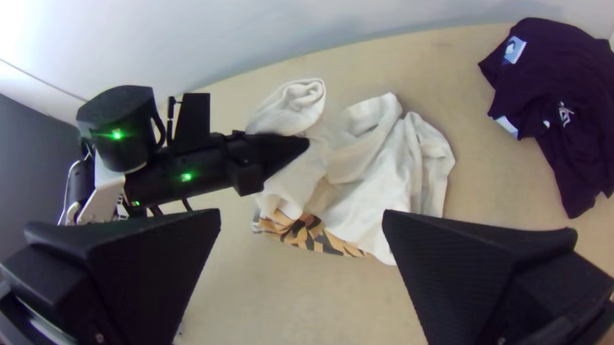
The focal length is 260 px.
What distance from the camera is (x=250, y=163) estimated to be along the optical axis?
0.228 metres

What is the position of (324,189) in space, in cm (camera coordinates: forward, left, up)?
(36.2, -2.4, -2.4)

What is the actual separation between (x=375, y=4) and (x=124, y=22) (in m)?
0.579

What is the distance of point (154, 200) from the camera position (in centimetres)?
21.4

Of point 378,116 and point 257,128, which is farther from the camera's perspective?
point 378,116

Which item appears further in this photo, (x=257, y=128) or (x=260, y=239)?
(x=260, y=239)

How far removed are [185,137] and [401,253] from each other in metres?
0.204

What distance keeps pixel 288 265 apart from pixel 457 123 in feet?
1.205

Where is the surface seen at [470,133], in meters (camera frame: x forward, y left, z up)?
(0.337, -0.249, 0.054)

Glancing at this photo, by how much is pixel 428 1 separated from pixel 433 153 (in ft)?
0.982

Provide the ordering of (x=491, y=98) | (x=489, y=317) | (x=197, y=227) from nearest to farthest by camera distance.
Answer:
1. (x=489, y=317)
2. (x=197, y=227)
3. (x=491, y=98)

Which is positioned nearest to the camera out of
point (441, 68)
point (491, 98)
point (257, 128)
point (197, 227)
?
point (197, 227)

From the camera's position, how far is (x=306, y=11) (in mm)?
449

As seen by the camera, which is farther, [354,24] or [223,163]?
[354,24]

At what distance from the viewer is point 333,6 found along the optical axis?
0.429 m

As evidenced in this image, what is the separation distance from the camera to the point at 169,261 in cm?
6.7

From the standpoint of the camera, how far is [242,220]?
515 mm

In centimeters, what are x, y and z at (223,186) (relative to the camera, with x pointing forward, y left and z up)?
(24.4, 8.0, -1.4)

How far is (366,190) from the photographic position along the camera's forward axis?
0.346 metres

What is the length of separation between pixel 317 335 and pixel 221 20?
644 millimetres

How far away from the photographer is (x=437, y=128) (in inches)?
14.42

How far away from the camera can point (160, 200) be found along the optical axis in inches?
8.57

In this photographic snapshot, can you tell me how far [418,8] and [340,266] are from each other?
49.5 centimetres
